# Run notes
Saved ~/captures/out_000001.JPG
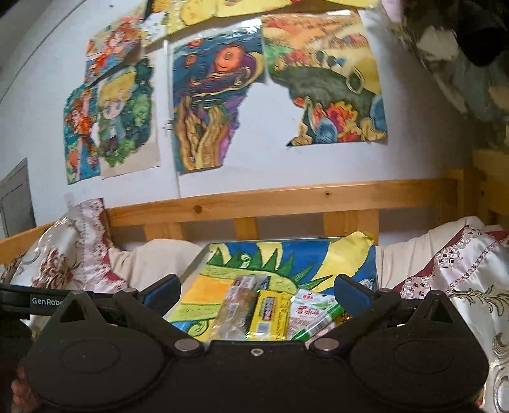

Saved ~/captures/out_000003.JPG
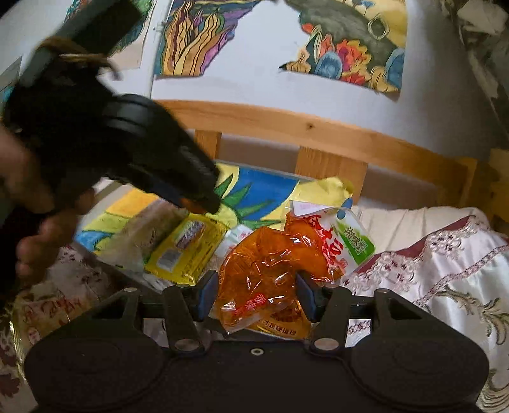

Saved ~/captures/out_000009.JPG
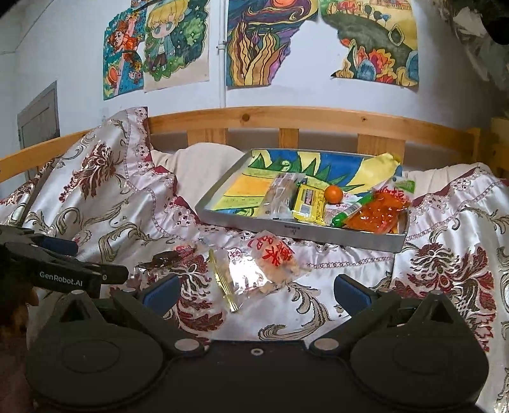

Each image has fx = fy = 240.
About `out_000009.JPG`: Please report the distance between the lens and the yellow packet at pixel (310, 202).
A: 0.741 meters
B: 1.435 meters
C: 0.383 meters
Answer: C
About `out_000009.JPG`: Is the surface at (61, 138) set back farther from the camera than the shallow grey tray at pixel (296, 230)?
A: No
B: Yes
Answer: B
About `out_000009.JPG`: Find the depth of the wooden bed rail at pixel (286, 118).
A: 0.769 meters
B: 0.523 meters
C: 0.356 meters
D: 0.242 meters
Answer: B
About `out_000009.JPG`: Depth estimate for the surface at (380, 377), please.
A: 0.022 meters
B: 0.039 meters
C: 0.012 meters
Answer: B
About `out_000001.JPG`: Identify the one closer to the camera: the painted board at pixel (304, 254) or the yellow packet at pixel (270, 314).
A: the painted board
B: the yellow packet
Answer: B
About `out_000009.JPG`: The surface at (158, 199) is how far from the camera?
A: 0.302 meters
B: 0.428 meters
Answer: B
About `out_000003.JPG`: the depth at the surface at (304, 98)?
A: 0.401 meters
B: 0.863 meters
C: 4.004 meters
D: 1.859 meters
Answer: A
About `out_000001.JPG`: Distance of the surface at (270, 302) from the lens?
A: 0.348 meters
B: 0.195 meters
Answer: A
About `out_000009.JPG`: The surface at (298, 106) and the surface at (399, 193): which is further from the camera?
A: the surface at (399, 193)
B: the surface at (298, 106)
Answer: B
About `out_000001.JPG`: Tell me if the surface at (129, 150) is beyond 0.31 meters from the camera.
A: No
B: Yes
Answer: B
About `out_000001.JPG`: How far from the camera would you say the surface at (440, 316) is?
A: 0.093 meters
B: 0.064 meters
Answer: B
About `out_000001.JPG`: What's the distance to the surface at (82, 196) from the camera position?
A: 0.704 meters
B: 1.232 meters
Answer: A
